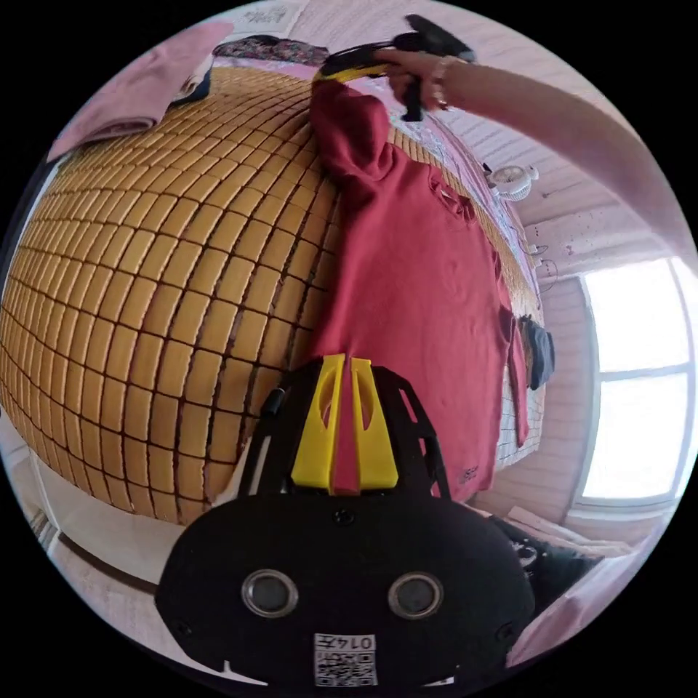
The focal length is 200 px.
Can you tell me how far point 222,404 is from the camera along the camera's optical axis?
173 mm

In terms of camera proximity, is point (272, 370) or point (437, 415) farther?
point (437, 415)

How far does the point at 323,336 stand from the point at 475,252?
55.9 cm

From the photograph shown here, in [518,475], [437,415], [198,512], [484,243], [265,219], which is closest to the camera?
[198,512]

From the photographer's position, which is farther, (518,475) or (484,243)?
(518,475)

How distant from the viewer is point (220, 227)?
0.175 metres

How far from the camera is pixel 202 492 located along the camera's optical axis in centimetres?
14.9

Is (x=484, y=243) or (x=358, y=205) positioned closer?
(x=358, y=205)

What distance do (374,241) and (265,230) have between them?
162mm

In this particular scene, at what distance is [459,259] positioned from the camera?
1.431 ft

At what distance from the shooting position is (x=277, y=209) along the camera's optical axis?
211mm

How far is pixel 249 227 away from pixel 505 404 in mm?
807

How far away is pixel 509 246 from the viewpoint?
0.854m

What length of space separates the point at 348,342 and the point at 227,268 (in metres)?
0.164

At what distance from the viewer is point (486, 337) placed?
470 millimetres

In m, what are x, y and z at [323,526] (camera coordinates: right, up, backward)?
(-0.007, -0.046, -0.043)

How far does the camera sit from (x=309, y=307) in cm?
23.0

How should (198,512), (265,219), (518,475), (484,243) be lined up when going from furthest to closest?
(518,475), (484,243), (265,219), (198,512)

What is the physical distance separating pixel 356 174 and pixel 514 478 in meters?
2.829

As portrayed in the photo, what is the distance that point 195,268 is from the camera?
163 mm

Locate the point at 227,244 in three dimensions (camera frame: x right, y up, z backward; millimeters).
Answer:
(-134, 121, -180)

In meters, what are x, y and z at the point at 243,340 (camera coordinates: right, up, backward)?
(-0.108, 0.015, -0.189)

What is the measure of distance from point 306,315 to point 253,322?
0.060 m
